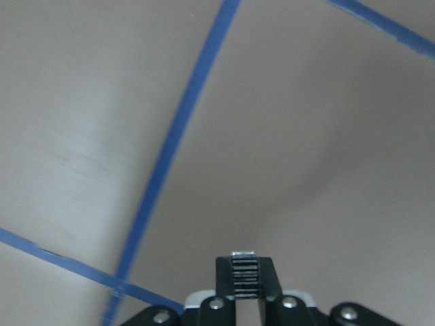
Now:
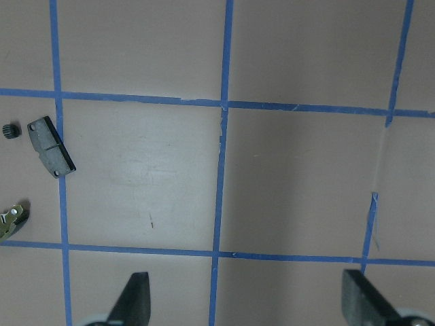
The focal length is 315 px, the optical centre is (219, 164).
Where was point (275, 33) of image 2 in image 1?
[253, 201]
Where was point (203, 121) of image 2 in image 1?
[68, 295]
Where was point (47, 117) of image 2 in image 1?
out of view
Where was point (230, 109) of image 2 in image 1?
[124, 292]
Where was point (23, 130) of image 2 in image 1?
out of view
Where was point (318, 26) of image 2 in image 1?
[333, 218]
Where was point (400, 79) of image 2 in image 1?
out of view
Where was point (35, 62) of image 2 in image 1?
out of view
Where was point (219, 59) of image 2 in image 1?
[136, 204]
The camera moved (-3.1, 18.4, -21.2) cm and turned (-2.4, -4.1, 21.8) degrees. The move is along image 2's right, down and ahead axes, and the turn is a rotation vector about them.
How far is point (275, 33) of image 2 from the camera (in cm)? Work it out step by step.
Match in image 1: (253, 201)
Lens distortion: small
Corrected for the turn = (253, 201) rotated by (2.4, 4.1, -21.8) degrees = (284, 169)
Disparity in y = 169 - 33 = 136 px
Pixels from centre = 169 - 164 = 5 px
Depth = (focal length * move down - pixels from centre * move ahead) / disparity = (315 * 18.4 - 5 * (-21.2)) / 136 = (5796 - (-106)) / 136 = 5902 / 136 = 43.4 cm
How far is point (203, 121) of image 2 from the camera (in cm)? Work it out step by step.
Match in image 1: (68, 295)
Lens distortion: small
Corrected for the turn = (68, 295) rotated by (2.4, 4.1, -21.8) degrees = (151, 317)
Disparity in y = 317 - 121 = 196 px
Pixels from centre = 317 - 164 = 153 px
Depth = (focal length * move down - pixels from centre * move ahead) / disparity = (315 * 18.4 - 153 * (-21.2)) / 196 = (5796 - (-3243.6)) / 196 = 9039.6 / 196 = 46.1 cm
